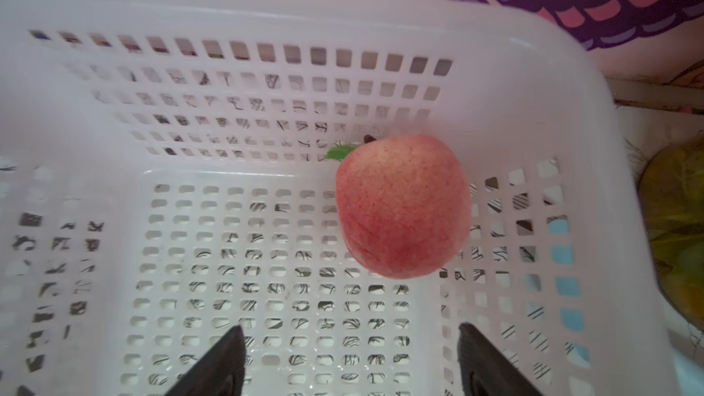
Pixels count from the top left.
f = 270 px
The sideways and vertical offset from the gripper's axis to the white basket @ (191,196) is 11 centimetres to the left and 1 centimetre up.
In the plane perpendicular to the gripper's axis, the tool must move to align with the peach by 2 centimetres to the right and 4 centimetres up.
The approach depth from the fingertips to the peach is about 4 centimetres.
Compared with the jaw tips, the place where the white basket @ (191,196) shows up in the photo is higher.
